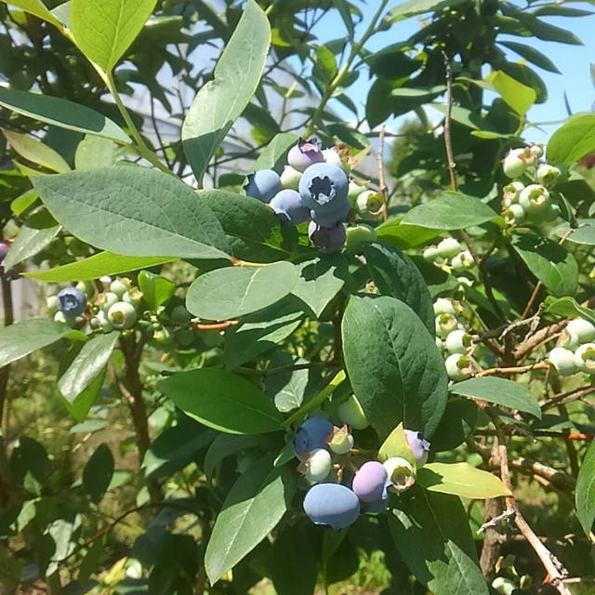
Taking its longest dimension, the green leaf @ 135,213 measures about 5.9cm.
In reality, the unripe green berry @ 318,465 is 1.0cm wide.
The estimated width of the cluster of blueberries @ 359,484 is 3.4cm.
The real-world width of the ripe blue blueberry @ 332,505 is close to 1.7cm.
In camera coordinates, the green leaf @ 135,213 has a depth of 29.0cm.
The breadth of the green leaf @ 135,213 is about 2.5cm.
